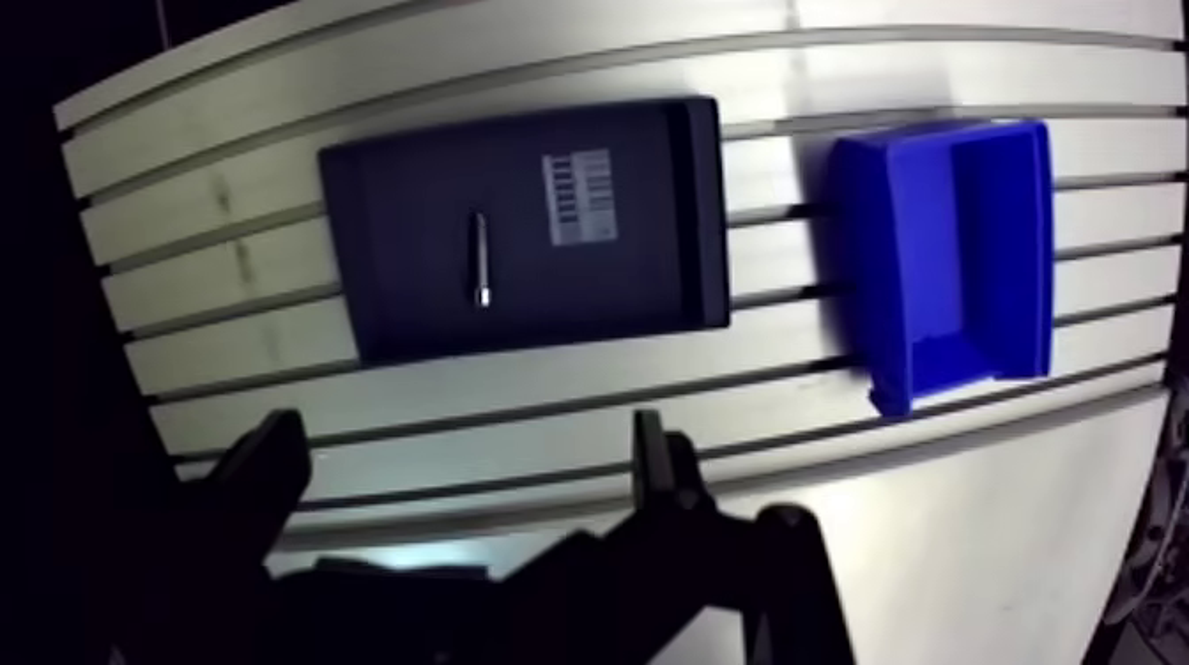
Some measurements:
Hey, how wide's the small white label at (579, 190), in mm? Approx. 35 mm
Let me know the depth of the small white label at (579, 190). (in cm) Approx. 36 cm
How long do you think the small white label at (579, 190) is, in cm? Approx. 5 cm
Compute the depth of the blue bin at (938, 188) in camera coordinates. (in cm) Approx. 36 cm
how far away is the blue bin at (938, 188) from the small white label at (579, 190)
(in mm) Approx. 217 mm
